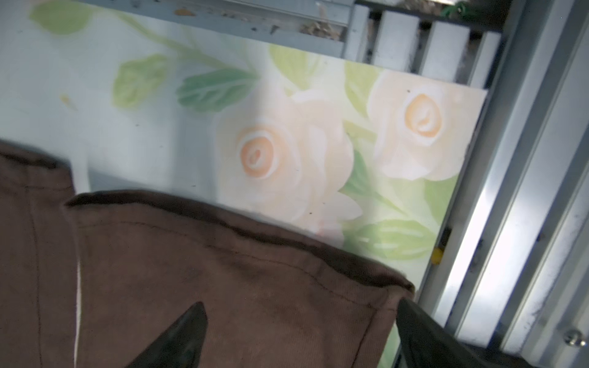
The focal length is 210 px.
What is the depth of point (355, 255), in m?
0.13
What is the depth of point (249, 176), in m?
0.13
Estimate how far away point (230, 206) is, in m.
0.13
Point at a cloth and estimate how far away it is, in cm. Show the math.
Location: (299, 302)
Edge pixels: (81, 279), (406, 279)
Size in pixels = 406 − 81 = 325 px
Actual size ≈ 21.8 cm
Depth = focal length × actual size ÷ size in pixels = 210 × 21.8 ÷ 325 = 14.1 cm
